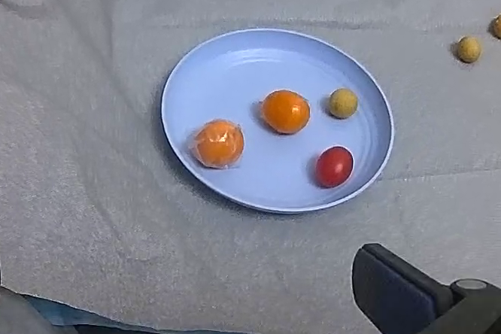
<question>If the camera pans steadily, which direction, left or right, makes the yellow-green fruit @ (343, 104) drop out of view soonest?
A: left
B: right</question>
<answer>A</answer>
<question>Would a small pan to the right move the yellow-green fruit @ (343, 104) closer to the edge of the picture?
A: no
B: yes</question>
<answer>A</answer>
